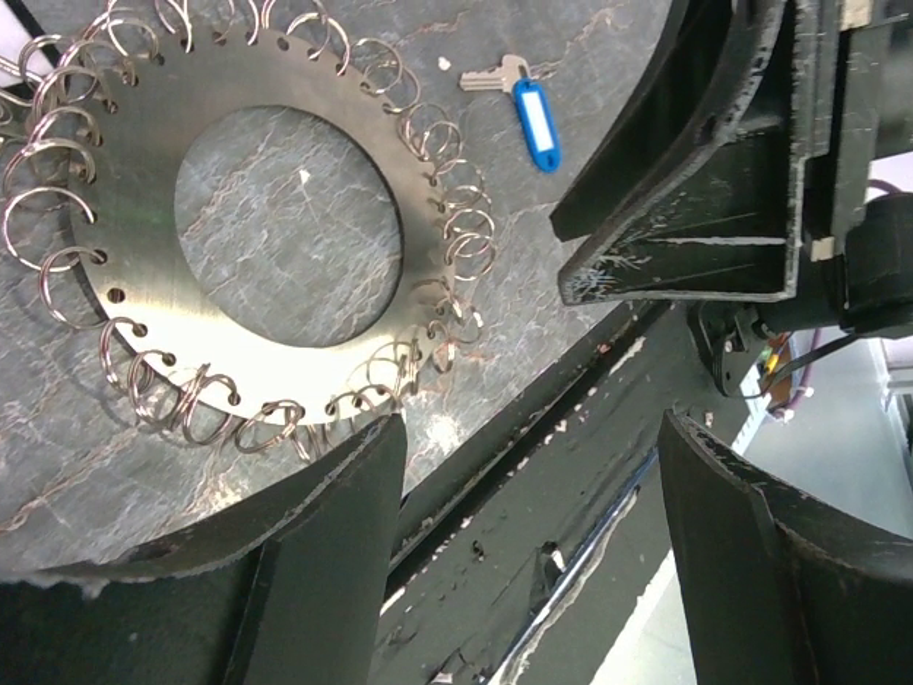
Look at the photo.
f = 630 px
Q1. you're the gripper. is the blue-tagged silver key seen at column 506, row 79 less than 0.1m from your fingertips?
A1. no

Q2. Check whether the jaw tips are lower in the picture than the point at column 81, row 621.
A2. no

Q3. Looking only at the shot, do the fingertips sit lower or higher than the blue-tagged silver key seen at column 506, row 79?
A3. lower

